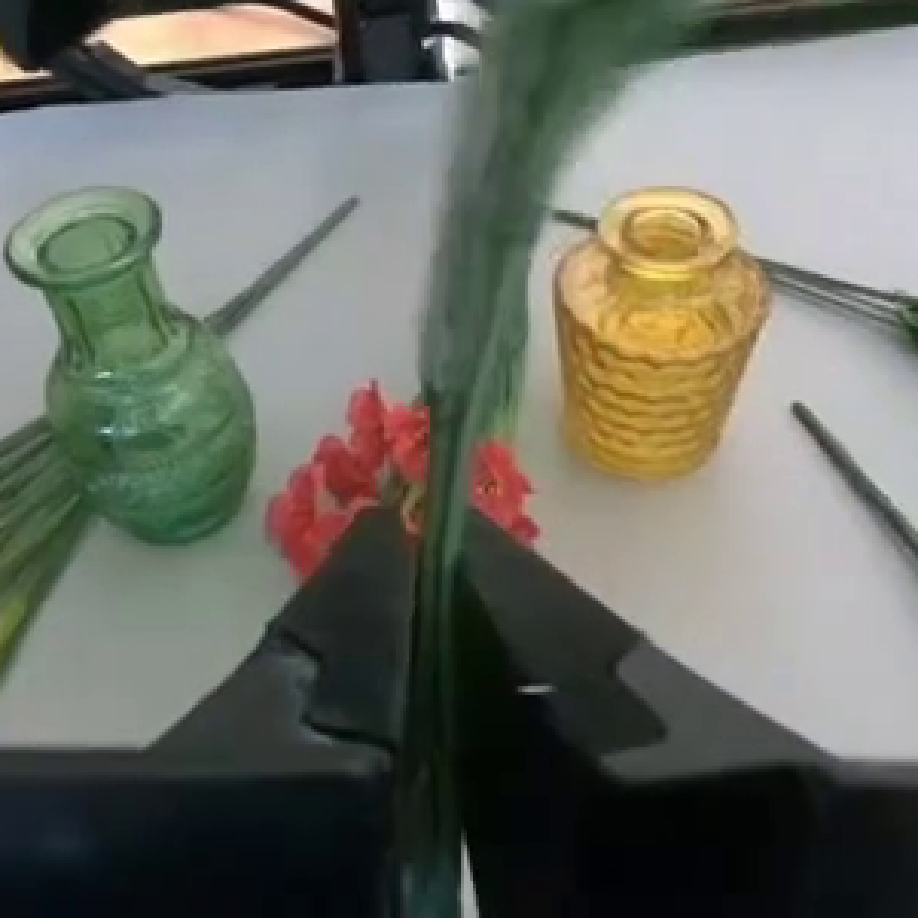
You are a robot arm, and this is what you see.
> If this photo were rotated 180 degrees, which side of the green vase located at x=132, y=370 would the yellow vase located at x=654, y=321 be on: right or left? Answer in JSON.
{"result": "left"}
> Would pulling the green vase located at x=132, y=370 to the left bring it closer to the centre of the photo? Answer in JSON.
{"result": "no"}
> Would you be wrong to say the yellow vase located at x=654, y=321 is in neither the centre nor the left of the picture? Answer in JSON.
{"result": "no"}
